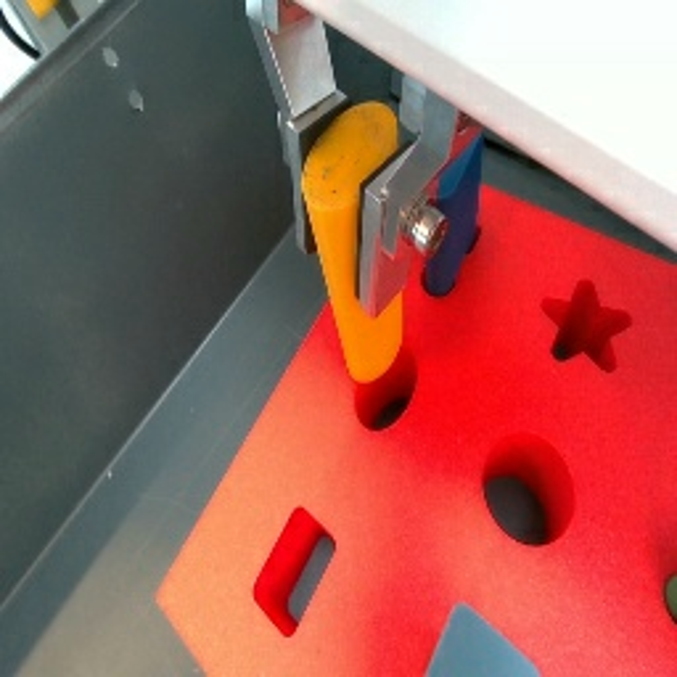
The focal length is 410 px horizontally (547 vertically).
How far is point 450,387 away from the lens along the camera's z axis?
7.60 inches

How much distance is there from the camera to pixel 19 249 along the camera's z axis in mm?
215

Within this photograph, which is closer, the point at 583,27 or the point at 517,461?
the point at 583,27

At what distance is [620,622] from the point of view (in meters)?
0.146

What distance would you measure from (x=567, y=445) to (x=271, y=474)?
131mm

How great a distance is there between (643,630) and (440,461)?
0.081 m

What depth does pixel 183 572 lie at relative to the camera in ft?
0.615

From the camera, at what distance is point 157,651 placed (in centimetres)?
22.4

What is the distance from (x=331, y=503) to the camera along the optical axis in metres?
0.185

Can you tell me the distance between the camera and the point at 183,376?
0.291m

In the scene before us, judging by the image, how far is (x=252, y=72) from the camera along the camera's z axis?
271 mm

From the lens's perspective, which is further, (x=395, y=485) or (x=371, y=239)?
(x=395, y=485)

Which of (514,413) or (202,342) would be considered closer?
(514,413)

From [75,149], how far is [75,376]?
100 mm

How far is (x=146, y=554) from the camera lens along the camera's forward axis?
246 millimetres

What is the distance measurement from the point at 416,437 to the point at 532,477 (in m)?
0.064

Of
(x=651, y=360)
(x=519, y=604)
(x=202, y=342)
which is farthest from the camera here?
(x=202, y=342)

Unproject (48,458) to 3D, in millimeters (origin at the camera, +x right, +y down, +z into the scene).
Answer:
(-173, 55, 250)

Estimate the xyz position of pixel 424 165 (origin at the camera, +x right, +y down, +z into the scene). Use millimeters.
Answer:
(24, -34, 107)

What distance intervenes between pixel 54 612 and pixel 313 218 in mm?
251

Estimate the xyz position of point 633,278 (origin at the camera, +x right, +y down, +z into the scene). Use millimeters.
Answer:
(143, -21, 194)

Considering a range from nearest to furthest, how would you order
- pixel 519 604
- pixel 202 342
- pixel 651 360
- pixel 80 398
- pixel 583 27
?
pixel 583 27, pixel 519 604, pixel 651 360, pixel 80 398, pixel 202 342

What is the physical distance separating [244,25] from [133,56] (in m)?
0.071
